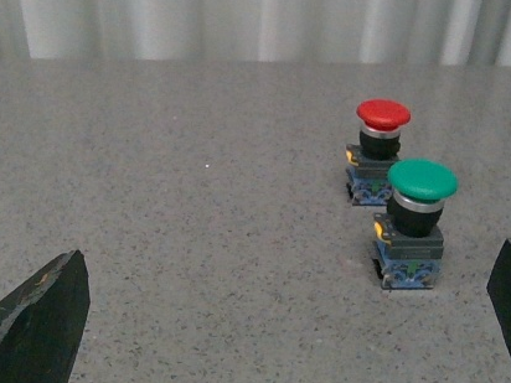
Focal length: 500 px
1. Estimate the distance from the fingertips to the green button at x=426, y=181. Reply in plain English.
The separation between the fingertips and the green button at x=426, y=181 measures 19.9cm.
